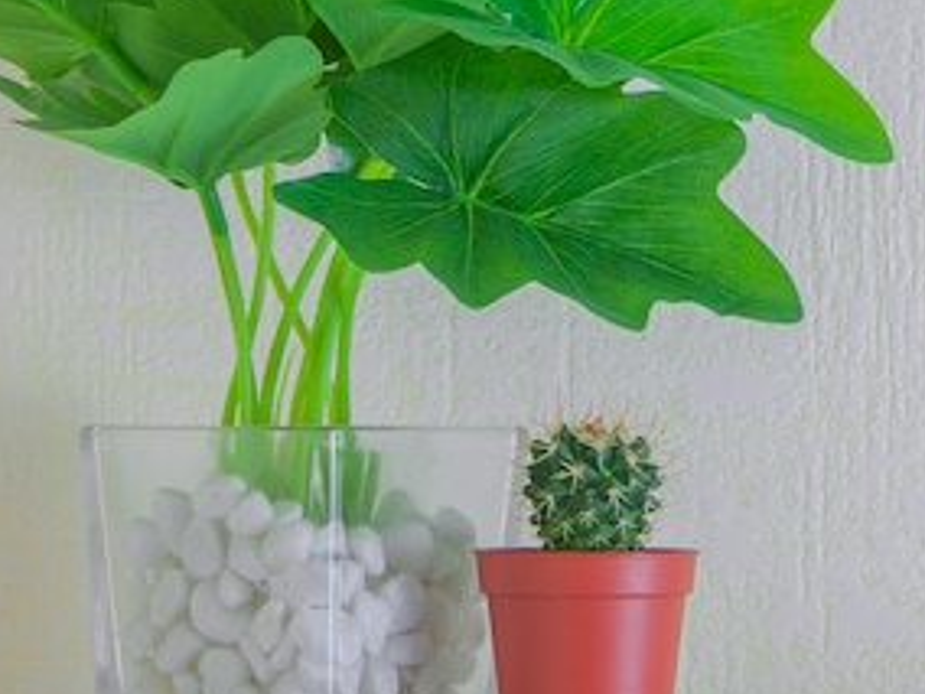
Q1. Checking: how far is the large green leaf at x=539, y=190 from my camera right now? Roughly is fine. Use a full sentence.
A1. The large green leaf at x=539, y=190 sits 1.17 m from the camera.

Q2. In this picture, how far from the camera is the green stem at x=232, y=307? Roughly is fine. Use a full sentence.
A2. Measured from the camera, the green stem at x=232, y=307 is 1.21 m away.

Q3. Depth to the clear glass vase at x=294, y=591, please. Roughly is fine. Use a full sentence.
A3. The camera depth at the clear glass vase at x=294, y=591 is 1.15 m.

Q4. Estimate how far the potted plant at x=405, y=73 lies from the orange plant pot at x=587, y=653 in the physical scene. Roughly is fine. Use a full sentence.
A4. The actual distance between the orange plant pot at x=587, y=653 and the potted plant at x=405, y=73 is close to 0.16 m.

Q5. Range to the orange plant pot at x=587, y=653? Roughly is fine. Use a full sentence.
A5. From where the picture was taken, the orange plant pot at x=587, y=653 is about 1.14 m away.

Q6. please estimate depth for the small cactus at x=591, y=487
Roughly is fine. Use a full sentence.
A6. The small cactus at x=591, y=487 is at a depth of 1.16 m.

